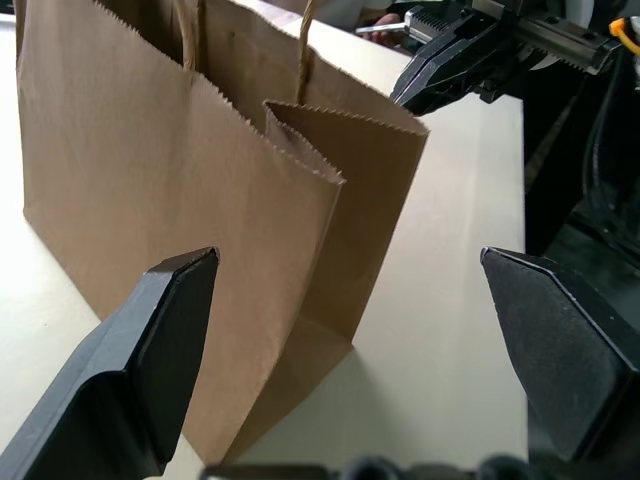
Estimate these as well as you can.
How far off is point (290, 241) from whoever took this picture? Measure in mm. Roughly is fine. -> 117mm
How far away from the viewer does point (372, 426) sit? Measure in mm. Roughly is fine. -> 199mm
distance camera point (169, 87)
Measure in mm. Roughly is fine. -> 141mm
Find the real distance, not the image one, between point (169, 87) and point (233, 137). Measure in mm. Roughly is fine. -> 38mm
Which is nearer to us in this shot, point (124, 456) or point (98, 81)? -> point (124, 456)
